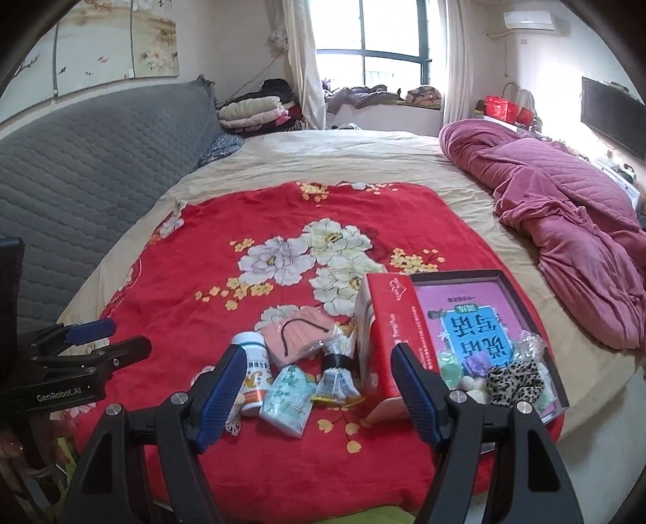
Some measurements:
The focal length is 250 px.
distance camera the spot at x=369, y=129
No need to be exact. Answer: Around 247 centimetres.
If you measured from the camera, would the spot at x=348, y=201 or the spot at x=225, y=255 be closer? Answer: The spot at x=225, y=255.
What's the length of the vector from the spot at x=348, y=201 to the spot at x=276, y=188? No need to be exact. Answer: Around 22 centimetres.
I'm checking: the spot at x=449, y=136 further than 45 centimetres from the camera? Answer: Yes.
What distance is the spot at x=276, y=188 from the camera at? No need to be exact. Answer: Around 68 centimetres.
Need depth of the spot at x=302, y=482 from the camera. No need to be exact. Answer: Around 20 centimetres.
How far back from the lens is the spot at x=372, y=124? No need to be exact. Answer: Around 242 centimetres.
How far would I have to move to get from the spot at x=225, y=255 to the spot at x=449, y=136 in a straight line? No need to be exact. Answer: Around 105 centimetres.
